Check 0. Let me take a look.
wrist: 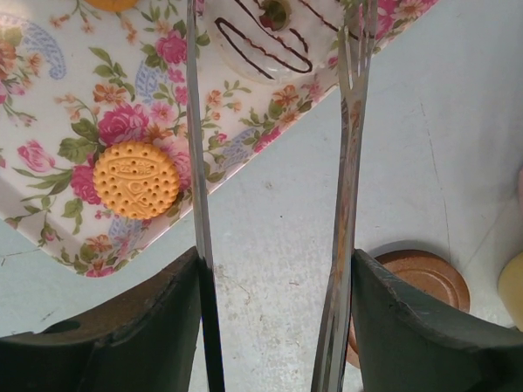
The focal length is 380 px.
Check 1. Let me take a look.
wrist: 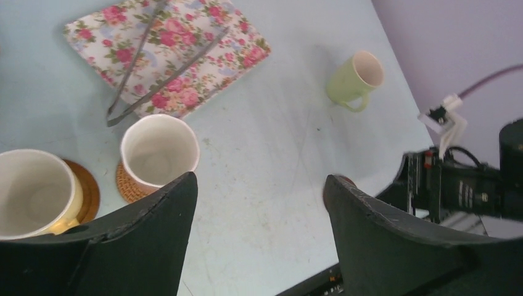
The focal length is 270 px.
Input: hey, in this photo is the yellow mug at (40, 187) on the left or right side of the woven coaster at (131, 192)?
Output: left
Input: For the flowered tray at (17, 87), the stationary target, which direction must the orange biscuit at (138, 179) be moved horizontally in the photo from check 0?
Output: left
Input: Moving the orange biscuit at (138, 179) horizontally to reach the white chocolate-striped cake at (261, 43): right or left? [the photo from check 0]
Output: right
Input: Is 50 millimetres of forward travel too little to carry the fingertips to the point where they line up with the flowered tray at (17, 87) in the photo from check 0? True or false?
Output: true
